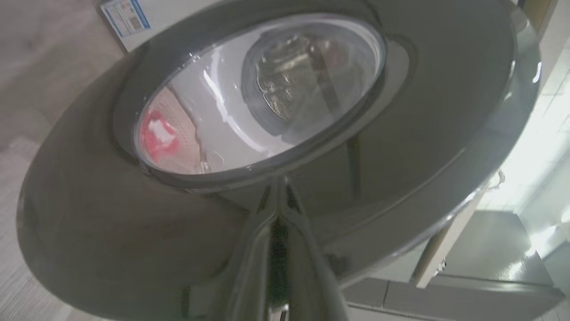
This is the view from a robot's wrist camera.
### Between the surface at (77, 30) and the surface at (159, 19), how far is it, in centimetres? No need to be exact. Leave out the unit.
22

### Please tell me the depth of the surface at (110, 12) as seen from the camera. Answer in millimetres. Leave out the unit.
433

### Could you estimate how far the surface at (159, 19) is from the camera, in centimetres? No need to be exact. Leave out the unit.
43

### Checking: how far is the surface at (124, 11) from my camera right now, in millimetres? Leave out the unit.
428

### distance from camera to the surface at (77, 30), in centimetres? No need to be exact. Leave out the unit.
47

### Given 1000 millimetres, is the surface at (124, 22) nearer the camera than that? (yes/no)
Yes

